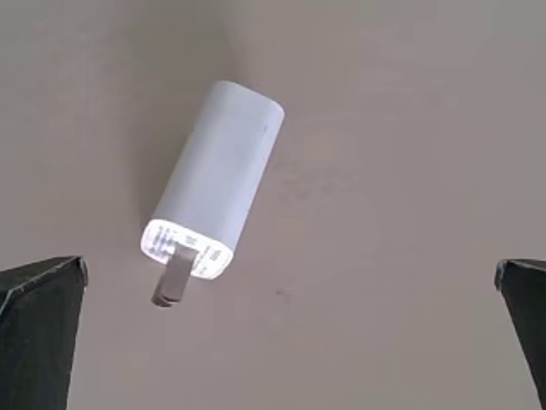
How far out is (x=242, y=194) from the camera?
18.9cm

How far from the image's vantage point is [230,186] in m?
0.19

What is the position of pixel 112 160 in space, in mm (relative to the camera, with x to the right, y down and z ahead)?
(-51, -14, 213)

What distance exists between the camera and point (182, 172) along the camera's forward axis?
0.620 ft

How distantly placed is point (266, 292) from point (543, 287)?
12.2 centimetres

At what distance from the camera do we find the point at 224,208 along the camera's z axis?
0.18 metres

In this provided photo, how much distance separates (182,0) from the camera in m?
0.24

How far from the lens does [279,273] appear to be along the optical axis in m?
0.21

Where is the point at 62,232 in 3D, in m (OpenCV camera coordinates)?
(-0.064, 0.008, 0.202)

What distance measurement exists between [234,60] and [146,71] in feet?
0.10

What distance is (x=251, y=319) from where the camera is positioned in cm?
20.3

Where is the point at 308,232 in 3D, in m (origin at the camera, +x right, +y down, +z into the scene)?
(0.011, 0.009, 0.217)

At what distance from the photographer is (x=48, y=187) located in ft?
0.67

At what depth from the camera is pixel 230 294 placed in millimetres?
205
